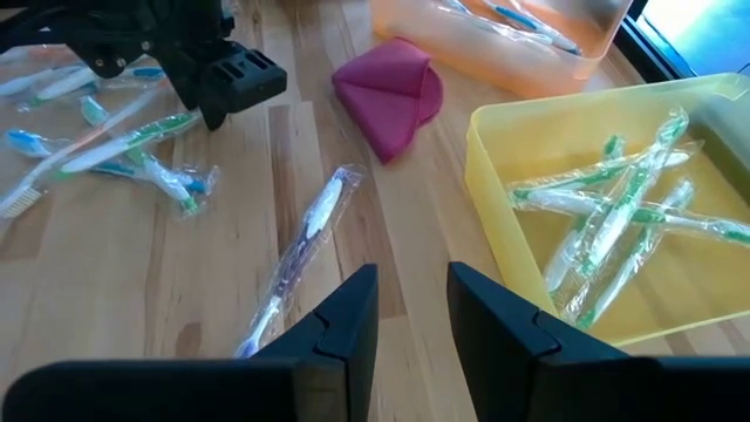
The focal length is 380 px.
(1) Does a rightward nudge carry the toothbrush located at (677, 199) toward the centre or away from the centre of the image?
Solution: away from the centre
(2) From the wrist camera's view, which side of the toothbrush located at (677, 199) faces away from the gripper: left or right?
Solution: right
